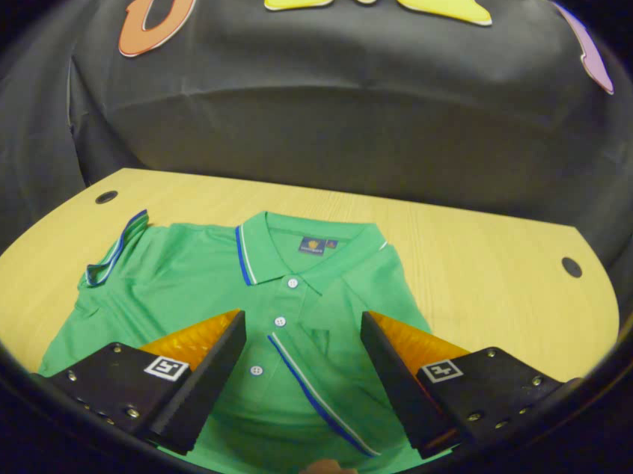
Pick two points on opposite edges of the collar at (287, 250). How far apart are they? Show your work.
True size ≈ 14.3 cm
Edges: (237, 246), (367, 257)
Apparent size = √((367 - 237)² + (257 - 246)²) = 130 px
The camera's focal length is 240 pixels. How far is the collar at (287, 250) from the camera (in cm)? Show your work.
Distance = focal length × true size / apparent size = 240 × 14.3 / 130 = 26.4 cm
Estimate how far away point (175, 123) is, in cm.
37.5
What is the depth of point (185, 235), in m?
0.265
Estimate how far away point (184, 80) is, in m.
0.320
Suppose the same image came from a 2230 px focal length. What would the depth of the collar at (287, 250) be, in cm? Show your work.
Distance = focal length × true size / apparent size = 2230 × 14.3 / 130 = 245.3 cm
